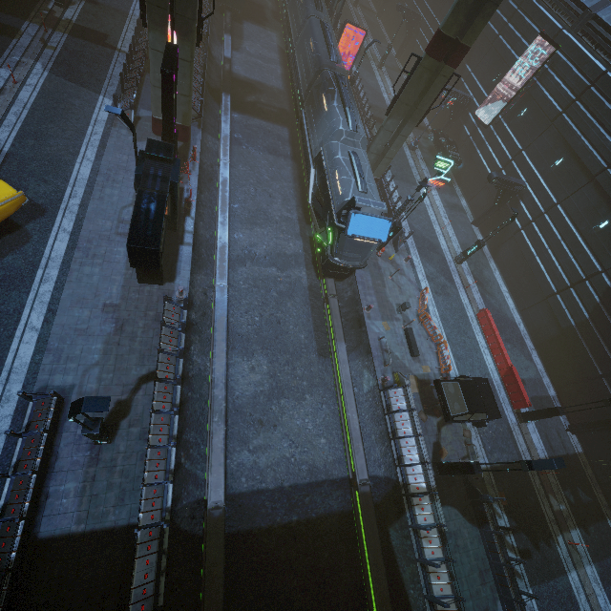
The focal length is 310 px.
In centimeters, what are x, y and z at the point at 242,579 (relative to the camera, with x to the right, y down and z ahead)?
(-239, 1049, 1168)

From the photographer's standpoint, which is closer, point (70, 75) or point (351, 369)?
point (351, 369)

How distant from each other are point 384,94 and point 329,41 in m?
14.6

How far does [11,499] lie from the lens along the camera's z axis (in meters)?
9.45

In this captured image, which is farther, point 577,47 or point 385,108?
point 385,108

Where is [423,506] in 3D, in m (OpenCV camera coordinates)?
(5.34, 9.11, 13.84)

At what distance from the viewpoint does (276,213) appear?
2142cm

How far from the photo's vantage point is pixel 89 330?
1276 cm

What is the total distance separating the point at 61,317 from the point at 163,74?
36.5 ft

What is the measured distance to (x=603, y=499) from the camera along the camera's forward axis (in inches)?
733

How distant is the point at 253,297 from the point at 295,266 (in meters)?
3.80

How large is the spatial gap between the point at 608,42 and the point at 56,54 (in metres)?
36.6

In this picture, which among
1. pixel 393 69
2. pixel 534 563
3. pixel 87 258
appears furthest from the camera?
pixel 393 69

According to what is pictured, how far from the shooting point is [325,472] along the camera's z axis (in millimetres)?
14578

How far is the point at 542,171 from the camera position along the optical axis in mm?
23703

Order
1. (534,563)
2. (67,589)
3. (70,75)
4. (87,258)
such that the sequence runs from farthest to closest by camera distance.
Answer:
(70,75) > (534,563) > (87,258) > (67,589)

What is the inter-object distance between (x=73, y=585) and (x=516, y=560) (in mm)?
17622

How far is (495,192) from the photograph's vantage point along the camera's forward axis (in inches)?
1067

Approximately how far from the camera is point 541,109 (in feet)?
78.7

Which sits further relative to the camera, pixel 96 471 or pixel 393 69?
pixel 393 69

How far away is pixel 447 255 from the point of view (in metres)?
24.6

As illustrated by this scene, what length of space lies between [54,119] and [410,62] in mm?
42092

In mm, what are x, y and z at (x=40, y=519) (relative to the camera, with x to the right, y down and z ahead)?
(-8448, 6835, 9742)
